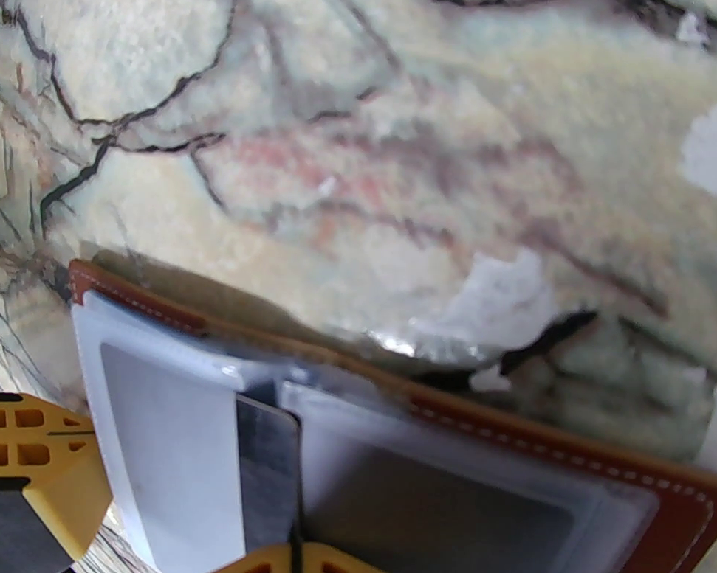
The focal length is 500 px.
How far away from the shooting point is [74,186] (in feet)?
0.382

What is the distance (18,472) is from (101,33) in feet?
0.382

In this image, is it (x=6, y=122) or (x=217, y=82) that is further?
(x=6, y=122)

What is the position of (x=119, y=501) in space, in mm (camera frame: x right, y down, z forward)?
(-69, 65, 124)

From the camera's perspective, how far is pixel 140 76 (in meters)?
0.091

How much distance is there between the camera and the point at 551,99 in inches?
2.21

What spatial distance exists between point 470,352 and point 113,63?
0.319 feet

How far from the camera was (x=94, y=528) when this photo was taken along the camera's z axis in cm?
12.0

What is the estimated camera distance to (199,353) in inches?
3.44

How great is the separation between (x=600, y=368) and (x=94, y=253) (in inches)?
4.75

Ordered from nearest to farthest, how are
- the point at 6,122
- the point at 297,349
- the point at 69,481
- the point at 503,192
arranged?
the point at 503,192, the point at 297,349, the point at 69,481, the point at 6,122

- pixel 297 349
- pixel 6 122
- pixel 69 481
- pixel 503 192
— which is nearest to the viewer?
pixel 503 192

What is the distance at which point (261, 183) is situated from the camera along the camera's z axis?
83 mm

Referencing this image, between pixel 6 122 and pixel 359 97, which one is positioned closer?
pixel 359 97

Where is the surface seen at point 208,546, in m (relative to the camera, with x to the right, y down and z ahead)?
(-0.036, 0.066, 0.108)

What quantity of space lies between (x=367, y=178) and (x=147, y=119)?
54 millimetres

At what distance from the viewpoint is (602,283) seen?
2.35 inches

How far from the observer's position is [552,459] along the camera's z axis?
6.2 cm

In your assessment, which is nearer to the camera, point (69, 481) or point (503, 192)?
point (503, 192)

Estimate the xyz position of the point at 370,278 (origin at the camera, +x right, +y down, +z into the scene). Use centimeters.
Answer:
(0.2, -0.1, 7.8)

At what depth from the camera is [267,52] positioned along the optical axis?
2.94 inches

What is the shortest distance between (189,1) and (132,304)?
0.066 m

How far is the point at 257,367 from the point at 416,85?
5.2 cm
